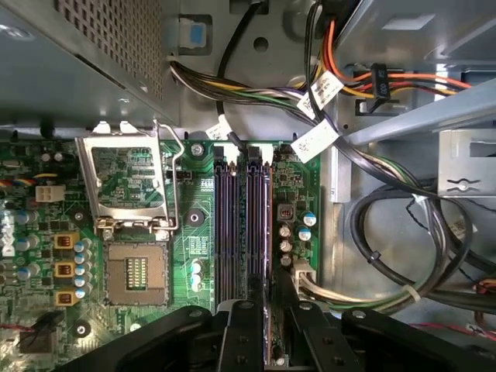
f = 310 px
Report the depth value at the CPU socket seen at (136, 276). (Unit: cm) Approximately 19.8cm.
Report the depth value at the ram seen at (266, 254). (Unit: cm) Approximately 17.2cm.
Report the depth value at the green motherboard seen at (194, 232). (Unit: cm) Approximately 19.8cm.
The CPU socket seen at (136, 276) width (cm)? About 4.0cm.
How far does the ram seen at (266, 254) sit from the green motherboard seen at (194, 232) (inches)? They're about 2.1in apart.
